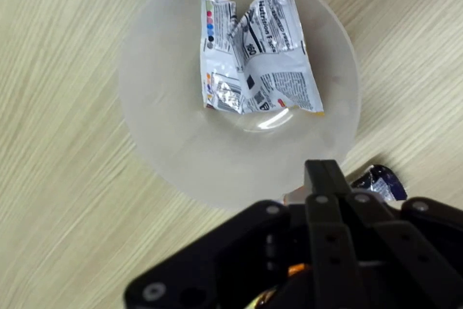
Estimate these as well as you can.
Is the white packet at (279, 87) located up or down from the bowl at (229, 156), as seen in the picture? up
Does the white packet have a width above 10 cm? no
